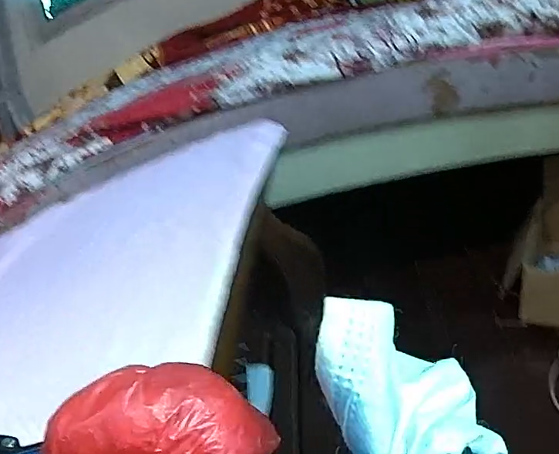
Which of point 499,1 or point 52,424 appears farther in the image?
point 499,1

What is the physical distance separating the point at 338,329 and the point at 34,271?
588mm

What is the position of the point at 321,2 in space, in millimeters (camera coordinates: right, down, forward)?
(93, -762, 1477)

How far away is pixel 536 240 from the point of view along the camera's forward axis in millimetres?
847

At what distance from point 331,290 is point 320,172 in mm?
315

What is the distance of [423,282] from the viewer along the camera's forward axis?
964 millimetres

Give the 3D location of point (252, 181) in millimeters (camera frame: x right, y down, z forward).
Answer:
(-31, -50, 523)

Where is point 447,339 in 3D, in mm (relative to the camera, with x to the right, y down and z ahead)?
(303, 201, 802)

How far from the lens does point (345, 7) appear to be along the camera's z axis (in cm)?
143.0

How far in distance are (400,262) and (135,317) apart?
78.9cm

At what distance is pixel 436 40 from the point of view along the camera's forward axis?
0.720 m

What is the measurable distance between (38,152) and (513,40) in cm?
89.1

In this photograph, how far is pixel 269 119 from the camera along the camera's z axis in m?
0.782

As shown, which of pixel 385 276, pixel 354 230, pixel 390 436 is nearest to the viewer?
pixel 390 436

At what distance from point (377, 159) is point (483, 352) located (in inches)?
15.36

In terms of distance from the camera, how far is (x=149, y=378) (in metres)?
0.160

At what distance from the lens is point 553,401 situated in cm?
61.1

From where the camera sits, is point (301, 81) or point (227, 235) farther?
point (301, 81)

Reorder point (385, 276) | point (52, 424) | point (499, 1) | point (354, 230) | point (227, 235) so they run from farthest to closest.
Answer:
point (354, 230) → point (385, 276) → point (499, 1) → point (227, 235) → point (52, 424)

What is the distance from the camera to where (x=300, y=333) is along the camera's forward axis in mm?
825

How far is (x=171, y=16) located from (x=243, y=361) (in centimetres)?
184.0

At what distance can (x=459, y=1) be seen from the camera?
740mm

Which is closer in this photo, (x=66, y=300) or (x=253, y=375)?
(x=66, y=300)
